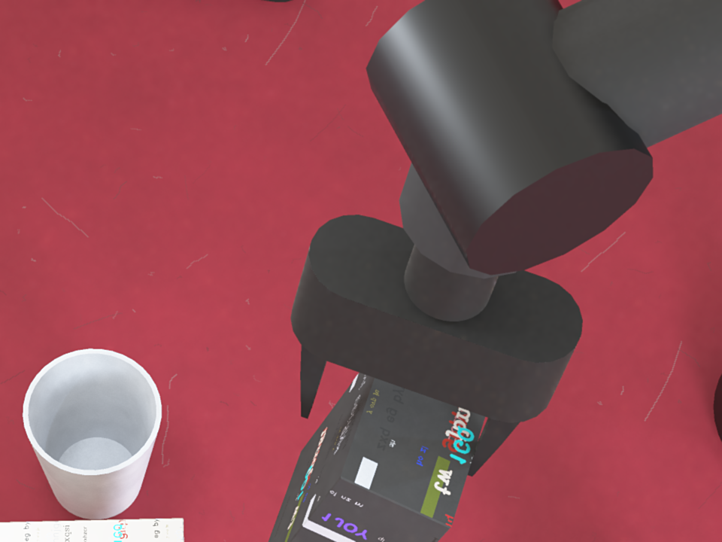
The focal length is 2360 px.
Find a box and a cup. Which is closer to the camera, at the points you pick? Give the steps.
Box: at (380, 469), depth ≈ 121.5 cm
Cup: at (93, 429), depth ≈ 152.8 cm
Compare the depths: 121.5 < 152.8
Answer: box
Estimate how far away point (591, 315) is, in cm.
160.9
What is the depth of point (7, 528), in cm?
130.9
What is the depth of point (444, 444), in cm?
123.6
